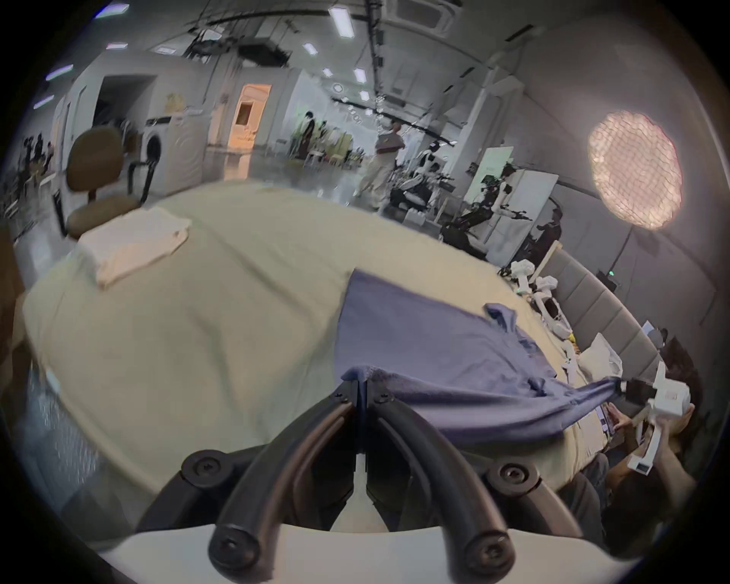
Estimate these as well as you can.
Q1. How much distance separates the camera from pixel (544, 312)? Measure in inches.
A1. It's roughly 31.7 in from the lens.

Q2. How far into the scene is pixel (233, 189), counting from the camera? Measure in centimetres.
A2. It's about 70.8 cm away.

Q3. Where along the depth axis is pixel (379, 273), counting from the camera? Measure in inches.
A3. Looks like 21.5 in.

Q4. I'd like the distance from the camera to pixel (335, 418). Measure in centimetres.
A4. Roughly 7.6 cm from the viewpoint.

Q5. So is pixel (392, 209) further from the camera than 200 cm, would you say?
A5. Yes

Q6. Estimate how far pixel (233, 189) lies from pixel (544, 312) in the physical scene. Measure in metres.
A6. Straight line: 1.500 m.

